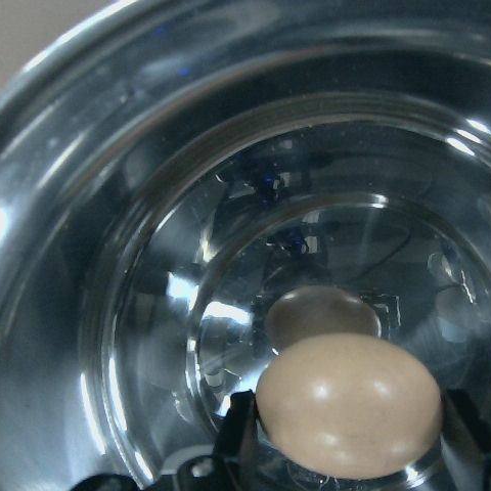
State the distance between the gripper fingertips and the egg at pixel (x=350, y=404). ~23 mm.
